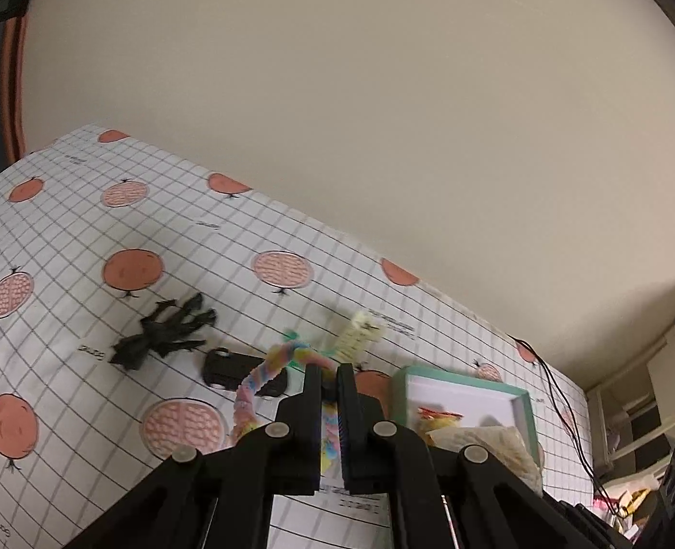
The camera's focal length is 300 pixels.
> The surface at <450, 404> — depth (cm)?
The depth is 30.4 centimetres.
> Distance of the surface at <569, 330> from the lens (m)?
Approximately 0.463 metres.
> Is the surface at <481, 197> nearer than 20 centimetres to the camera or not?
no
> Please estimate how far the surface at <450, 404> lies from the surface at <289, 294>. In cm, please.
Approximately 22.8 centimetres.
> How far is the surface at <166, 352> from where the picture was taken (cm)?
Depth: 20.8 centimetres.
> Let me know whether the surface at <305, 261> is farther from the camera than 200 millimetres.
yes
